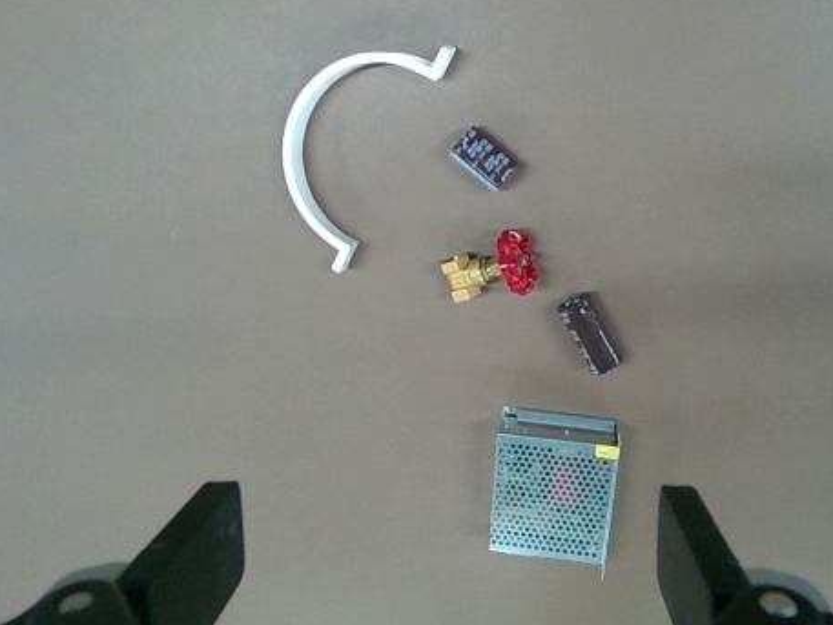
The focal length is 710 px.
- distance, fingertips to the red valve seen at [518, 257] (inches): 15.1
